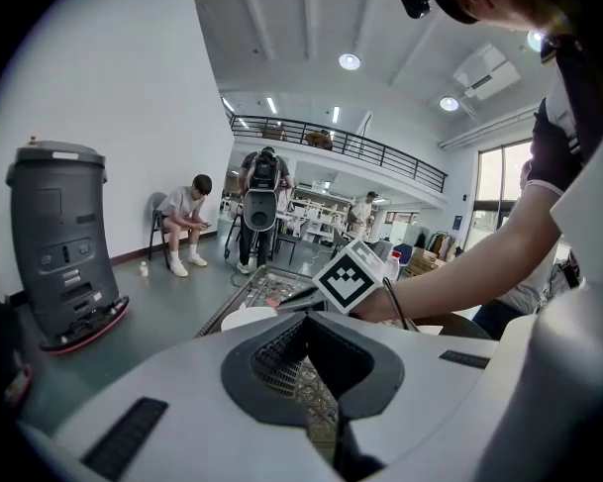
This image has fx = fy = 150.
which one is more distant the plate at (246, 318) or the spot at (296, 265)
That's the spot at (296, 265).
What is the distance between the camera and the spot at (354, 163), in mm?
Estimated at 3806 millimetres.
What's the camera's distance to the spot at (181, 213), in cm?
Depth: 127.8 centimetres.
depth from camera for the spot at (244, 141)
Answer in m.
Close to 3.869 metres.
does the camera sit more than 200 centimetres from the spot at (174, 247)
no
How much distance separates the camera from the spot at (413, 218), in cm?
It's 556.7 centimetres away.
